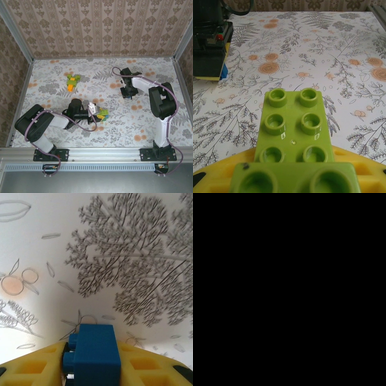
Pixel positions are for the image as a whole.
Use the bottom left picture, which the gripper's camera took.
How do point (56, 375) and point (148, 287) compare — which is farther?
point (148, 287)

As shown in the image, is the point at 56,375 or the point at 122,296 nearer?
the point at 56,375

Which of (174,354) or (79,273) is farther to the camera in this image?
(174,354)

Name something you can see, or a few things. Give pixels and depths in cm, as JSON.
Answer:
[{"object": "blue brick", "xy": [94, 350], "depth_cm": 7.2}]

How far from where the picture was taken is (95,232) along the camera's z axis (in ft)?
0.258

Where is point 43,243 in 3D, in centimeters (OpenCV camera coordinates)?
(-2.7, -2.3, 7.7)

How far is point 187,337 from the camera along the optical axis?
0.103 metres

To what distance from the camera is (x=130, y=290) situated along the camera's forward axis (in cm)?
9.0

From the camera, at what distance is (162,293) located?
9.3 cm

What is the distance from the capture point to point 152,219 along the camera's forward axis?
80mm

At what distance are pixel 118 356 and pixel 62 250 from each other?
57 millimetres

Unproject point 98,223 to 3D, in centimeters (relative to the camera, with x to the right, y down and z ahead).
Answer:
(0.1, -3.3, 7.8)

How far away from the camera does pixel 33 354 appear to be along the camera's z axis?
7.3 cm

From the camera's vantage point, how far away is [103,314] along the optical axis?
0.302 ft

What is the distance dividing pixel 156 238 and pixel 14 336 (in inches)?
3.80

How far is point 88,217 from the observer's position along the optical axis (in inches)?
3.01

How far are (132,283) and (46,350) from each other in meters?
0.057

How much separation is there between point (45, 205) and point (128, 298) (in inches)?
2.54
